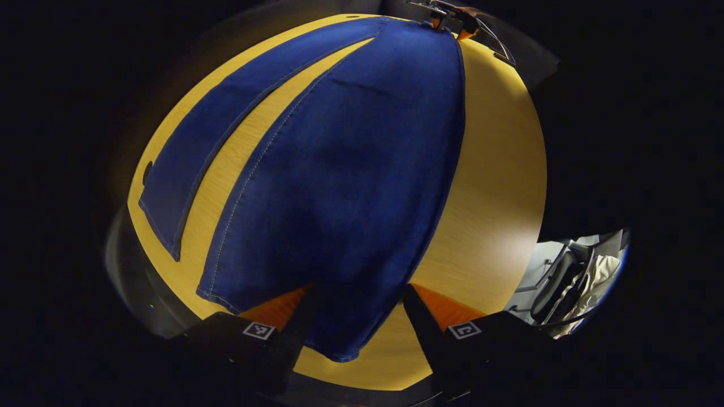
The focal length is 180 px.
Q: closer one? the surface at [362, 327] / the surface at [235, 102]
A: the surface at [362, 327]
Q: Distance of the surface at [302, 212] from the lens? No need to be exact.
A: approx. 14 cm
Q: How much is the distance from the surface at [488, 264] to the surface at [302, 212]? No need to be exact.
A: approx. 18 cm
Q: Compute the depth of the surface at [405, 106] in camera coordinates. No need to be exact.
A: approx. 16 cm
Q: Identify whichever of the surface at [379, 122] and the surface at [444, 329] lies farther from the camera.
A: the surface at [379, 122]
